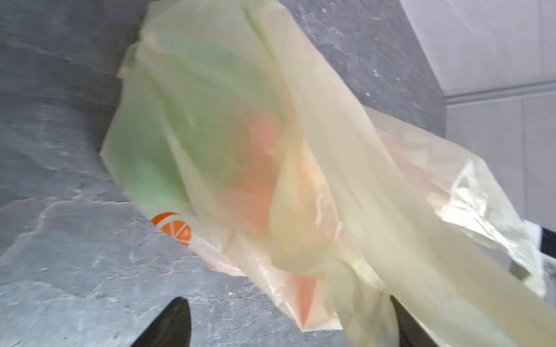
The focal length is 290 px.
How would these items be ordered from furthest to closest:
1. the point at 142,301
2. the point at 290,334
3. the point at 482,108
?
the point at 482,108 → the point at 290,334 → the point at 142,301

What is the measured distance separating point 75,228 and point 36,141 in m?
0.054

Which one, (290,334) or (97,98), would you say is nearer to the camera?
(97,98)

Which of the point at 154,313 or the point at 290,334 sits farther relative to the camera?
the point at 290,334

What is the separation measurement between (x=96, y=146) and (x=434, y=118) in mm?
800

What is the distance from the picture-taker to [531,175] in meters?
0.732

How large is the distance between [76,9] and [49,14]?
0.015 m

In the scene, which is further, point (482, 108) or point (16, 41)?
point (482, 108)

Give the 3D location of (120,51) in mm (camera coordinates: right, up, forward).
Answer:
(-110, 81, 197)

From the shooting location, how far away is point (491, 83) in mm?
795

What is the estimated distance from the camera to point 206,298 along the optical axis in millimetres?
251

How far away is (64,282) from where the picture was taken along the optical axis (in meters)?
0.179

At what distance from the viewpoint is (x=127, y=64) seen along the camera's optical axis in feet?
0.656

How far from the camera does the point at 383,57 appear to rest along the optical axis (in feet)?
1.701

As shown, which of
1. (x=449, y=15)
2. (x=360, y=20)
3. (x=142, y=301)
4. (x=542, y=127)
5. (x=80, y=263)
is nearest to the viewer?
(x=80, y=263)

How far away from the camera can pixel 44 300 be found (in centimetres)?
17.3

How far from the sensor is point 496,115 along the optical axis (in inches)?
31.78

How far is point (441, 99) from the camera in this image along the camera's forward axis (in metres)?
0.816

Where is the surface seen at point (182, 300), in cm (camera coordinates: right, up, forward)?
(-2.8, -3.5, 8.7)

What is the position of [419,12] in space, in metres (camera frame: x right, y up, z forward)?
(0.333, 0.353, 0.637)

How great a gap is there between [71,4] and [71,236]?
136 mm

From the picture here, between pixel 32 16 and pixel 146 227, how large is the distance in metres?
0.140
